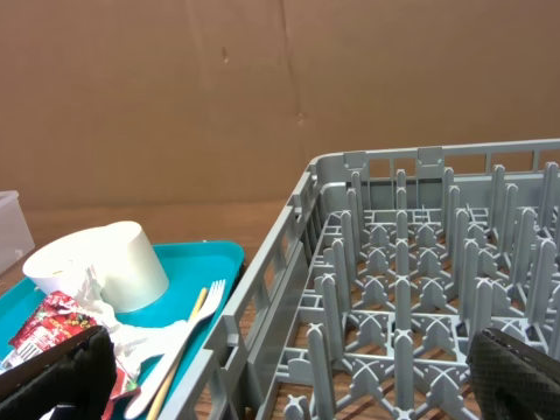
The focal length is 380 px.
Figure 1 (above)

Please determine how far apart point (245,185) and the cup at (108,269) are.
about 11.9 inches
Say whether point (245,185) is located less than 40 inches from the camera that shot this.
yes
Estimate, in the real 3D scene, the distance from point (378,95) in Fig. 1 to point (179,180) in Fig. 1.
about 14.7 inches
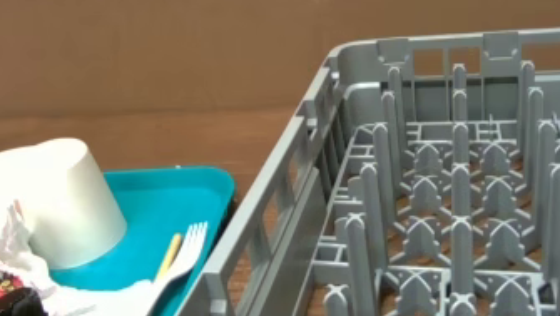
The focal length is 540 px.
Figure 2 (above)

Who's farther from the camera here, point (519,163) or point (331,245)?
point (519,163)
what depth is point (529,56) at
about 20.3 inches
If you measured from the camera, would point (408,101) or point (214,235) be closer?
point (214,235)
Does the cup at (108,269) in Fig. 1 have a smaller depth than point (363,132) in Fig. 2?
yes
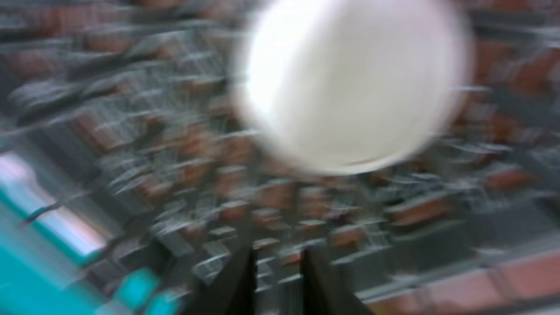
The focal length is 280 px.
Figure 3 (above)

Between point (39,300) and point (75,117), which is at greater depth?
point (39,300)
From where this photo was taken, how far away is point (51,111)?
about 9.2 inches
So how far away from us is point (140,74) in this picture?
about 9.4 inches
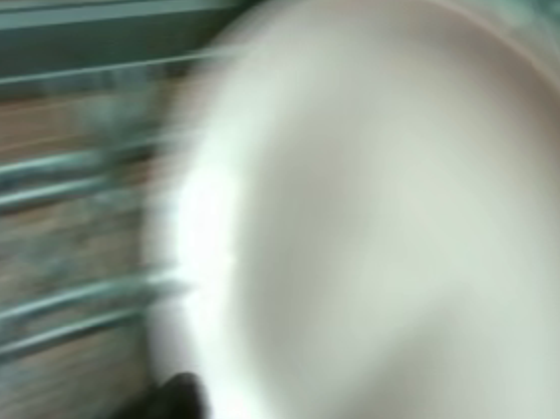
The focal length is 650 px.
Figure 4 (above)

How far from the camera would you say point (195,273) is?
about 7.7 inches
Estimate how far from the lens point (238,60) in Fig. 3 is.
about 8.6 inches
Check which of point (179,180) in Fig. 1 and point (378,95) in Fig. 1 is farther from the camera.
point (179,180) in Fig. 1
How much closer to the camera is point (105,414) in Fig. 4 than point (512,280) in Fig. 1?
4.0 inches
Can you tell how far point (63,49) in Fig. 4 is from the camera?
about 10.0 inches
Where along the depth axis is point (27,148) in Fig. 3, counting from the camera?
about 8.3 inches
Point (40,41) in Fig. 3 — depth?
about 9.3 inches
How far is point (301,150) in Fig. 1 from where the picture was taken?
about 24.1 inches
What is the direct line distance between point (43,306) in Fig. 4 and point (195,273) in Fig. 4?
about 3.4 inches
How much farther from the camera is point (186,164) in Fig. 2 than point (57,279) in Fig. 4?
12.0 inches
